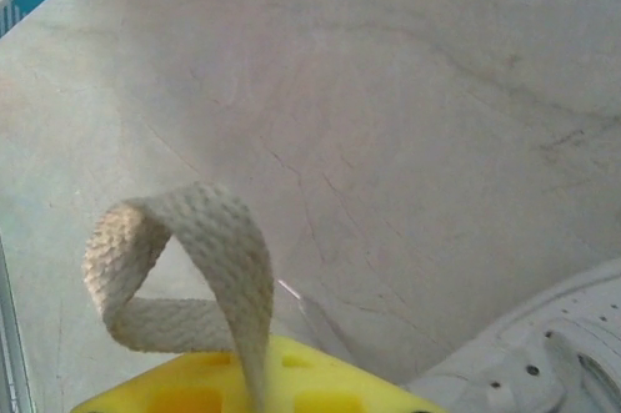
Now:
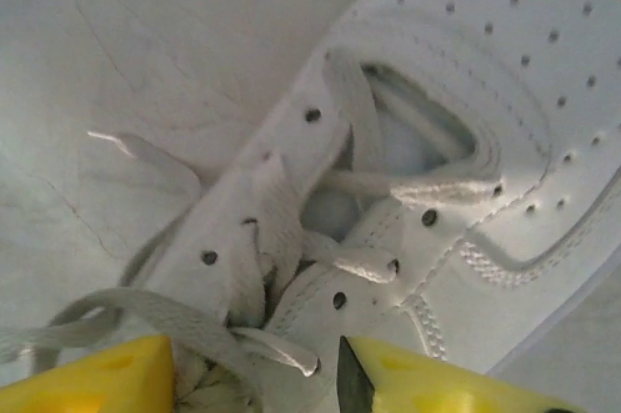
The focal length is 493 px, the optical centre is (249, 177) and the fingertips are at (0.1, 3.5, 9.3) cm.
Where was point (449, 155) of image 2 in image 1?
out of view
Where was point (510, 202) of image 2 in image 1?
out of view
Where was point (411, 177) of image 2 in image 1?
out of view
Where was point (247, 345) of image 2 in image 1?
out of view
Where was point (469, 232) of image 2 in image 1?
out of view
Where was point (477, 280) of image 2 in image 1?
out of view
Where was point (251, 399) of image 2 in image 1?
out of view
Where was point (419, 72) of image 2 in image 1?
[616, 375]
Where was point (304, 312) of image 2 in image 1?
out of view
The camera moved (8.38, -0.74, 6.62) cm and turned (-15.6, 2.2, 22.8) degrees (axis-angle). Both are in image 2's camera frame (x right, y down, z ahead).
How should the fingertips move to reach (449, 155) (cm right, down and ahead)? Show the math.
Same point in image 1: out of view, so can't triangulate
Estimated depth ≈ 10.1 cm
Right of the camera = (x - centre x) * depth / focal length = (449 - 249) * 10.1 / 493 = 4.1 cm
Down from the camera = (y - centre y) * depth / focal length = (155 - 177) * 10.1 / 493 = -0.5 cm
Offset = (right, down, depth) - fingertips = (4.1, -0.5, 10.1) - (0.1, 3.5, 9.3) = (4.0, -4.0, 0.8) cm
Is that point where the fingertips would close? no
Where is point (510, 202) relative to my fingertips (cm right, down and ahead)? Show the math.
Same point in image 1: out of view, so can't triangulate
Estimated depth ≈ 10.1 cm
Right of the camera = (x - centre x) * depth / focal length = (510 - 249) * 10.1 / 493 = 5.3 cm
Down from the camera = (y - centre y) * depth / focal length = (202 - 177) * 10.1 / 493 = 0.5 cm
Offset = (right, down, depth) - fingertips = (5.3, 0.5, 10.1) - (0.1, 3.5, 9.3) = (5.2, -3.0, 0.8) cm
Is that point where the fingertips would close? no
